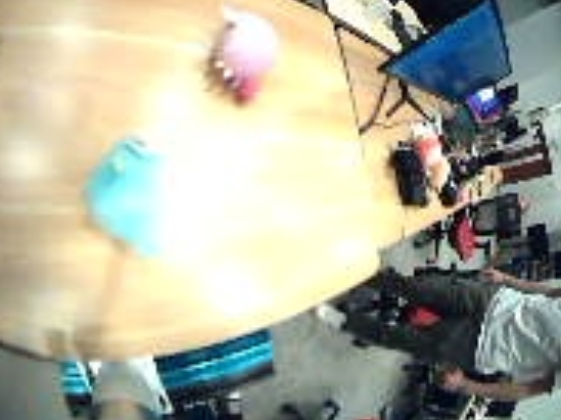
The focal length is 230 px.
Input: What depth does the camera see point <400, 311> at?
Output: 53.6 inches.
Input: Which of point <372, 124> and point <461, 133> is at the front, depth-wise?
Output: Point <372, 124>.
Input: Please tell me the depth of point <446, 194> as seen from the camera.
Output: 35.1 inches.
Input: camera to point <124, 191> distance pls
Output: 8.3 inches.
Input: Give the depth of point <222, 274> relative to the camera.
Output: 14.0 inches.
Input: please estimate depth for point <225, 237>
Output: 14.2 inches.
Input: How far is it from point <225, 237> over to point <124, 191>?
Output: 6.9 inches.
